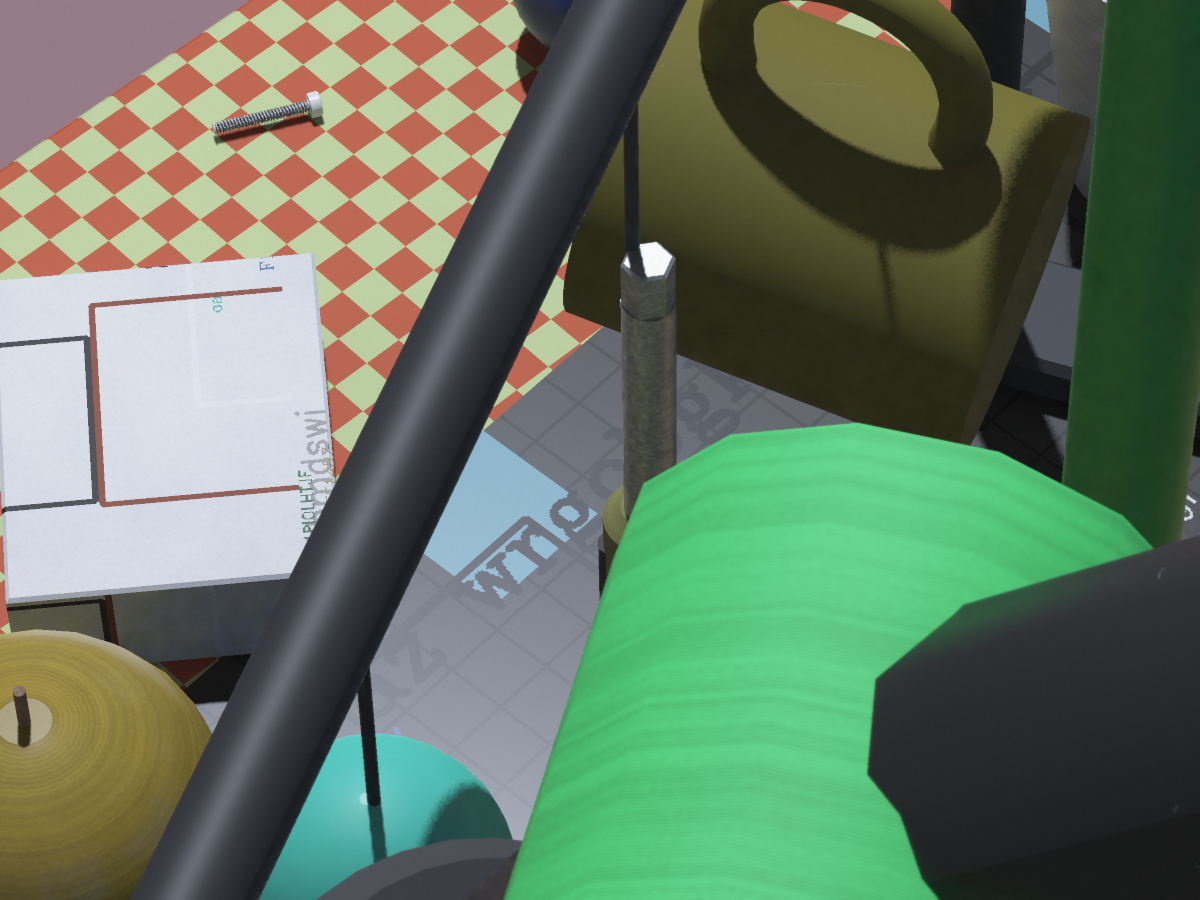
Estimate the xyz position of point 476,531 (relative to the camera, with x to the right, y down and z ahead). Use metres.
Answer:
(-0.026, 0.017, 1.133)

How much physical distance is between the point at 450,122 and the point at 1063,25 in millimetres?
148

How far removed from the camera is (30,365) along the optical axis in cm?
112.7

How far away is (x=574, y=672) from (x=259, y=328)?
0.330ft

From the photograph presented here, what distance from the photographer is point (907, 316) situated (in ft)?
3.147

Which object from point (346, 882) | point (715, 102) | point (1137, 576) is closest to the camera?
point (1137, 576)

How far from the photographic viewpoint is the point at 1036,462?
114.2 centimetres

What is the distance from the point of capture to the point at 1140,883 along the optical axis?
411mm

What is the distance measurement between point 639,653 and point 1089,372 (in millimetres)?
247

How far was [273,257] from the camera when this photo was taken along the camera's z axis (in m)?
1.144

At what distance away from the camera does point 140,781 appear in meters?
1.021

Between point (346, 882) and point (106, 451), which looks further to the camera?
point (106, 451)

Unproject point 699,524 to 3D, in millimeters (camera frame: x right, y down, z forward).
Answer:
(8, 6, 446)

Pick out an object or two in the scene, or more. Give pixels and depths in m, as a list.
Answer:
- mug [839,208]: 0.959 m
- box [161,450]: 1.113 m

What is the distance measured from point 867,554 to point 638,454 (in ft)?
1.414

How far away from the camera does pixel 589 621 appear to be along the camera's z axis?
111.8cm

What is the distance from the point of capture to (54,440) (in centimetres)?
111.5

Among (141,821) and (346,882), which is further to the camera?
(141,821)
